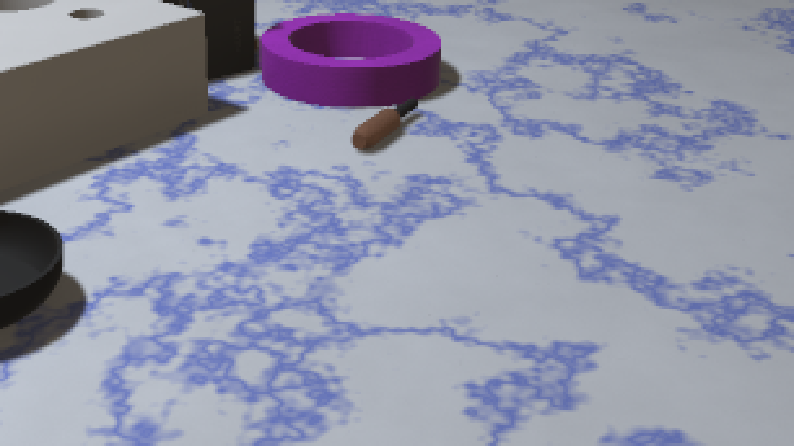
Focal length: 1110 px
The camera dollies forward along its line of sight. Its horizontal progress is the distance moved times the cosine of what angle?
~27 degrees.
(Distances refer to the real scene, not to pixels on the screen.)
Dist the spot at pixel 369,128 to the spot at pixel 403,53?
~9 centimeters.
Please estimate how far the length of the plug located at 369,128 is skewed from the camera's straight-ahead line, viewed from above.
~25 degrees.
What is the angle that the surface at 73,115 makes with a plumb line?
~0 degrees.
